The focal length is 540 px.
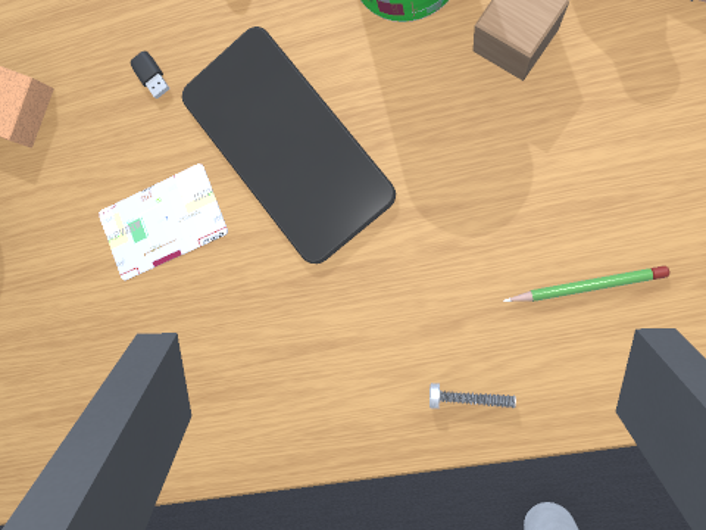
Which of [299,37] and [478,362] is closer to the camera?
[478,362]

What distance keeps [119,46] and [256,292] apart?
20.6 centimetres

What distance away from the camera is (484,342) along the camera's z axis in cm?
33.4

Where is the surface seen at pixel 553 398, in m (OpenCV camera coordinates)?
(0.122, 0.081, 0.325)

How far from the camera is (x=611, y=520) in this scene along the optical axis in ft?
3.130

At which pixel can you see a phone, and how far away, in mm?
[287, 146], 356 mm

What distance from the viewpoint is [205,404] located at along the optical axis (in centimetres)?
36.8

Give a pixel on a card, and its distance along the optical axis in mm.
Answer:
[163, 223], 379 mm

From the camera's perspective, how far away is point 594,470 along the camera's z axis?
96.3 cm

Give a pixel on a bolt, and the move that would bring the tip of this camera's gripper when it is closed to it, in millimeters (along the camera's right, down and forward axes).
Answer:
(466, 398), offset (58, 57, 204)

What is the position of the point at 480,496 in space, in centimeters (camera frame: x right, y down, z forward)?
(23.8, 43.2, 99.9)

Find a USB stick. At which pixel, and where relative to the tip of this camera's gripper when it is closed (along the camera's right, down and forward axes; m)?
[149, 74], offset (-0.153, -0.156, 0.255)

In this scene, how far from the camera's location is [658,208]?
318 mm

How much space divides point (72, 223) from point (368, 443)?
0.262 meters

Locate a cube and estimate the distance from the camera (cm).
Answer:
[516,33], 30.1 cm

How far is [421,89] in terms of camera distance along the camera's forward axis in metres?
0.348

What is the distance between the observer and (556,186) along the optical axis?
330mm

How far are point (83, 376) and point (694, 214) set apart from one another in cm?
41.6

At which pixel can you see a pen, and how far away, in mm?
(593, 284), 316 mm

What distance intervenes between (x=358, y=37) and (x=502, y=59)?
97mm

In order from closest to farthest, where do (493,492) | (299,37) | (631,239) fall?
1. (631,239)
2. (299,37)
3. (493,492)

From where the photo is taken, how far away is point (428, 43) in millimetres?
348

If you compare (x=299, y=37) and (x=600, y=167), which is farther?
(x=299, y=37)
